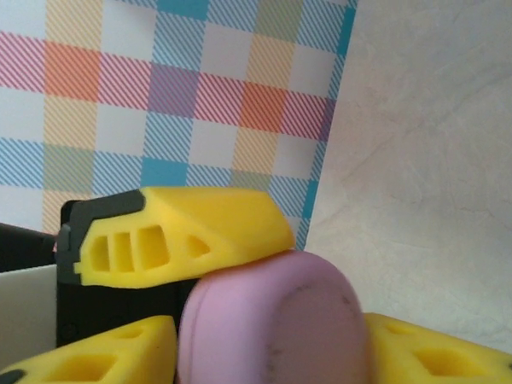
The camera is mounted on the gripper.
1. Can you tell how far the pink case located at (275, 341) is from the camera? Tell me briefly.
2.8 in from the camera.
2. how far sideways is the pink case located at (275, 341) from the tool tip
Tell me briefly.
Should be 0.1 in right.
